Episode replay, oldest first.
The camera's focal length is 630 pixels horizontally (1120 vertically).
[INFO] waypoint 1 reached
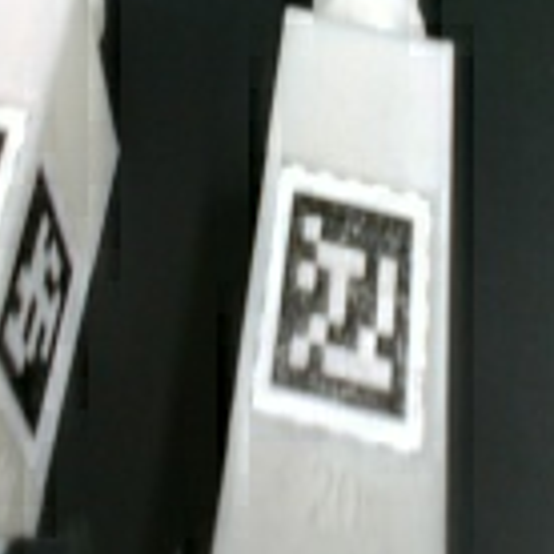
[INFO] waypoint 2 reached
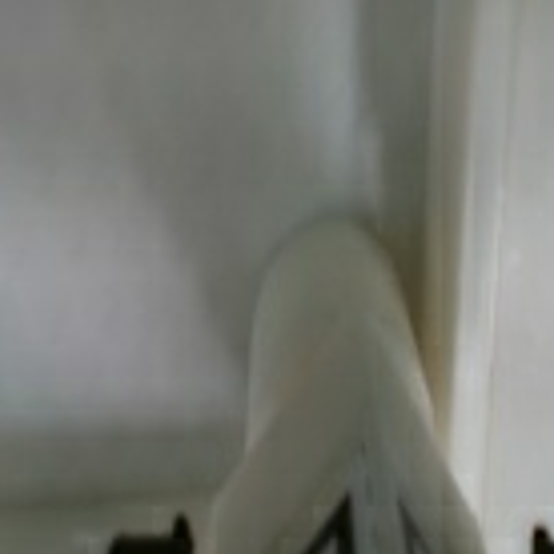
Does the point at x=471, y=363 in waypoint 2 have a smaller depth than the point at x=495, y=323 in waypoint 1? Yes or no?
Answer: yes
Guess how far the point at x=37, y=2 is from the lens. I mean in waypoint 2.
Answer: 118 mm
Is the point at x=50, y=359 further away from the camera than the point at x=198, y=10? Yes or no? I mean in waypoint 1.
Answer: no
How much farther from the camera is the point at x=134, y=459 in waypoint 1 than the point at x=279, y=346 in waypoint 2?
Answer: 27 mm
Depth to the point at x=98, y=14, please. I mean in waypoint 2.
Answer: 118 mm
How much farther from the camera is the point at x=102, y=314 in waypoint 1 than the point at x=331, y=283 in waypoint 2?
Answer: 35 mm
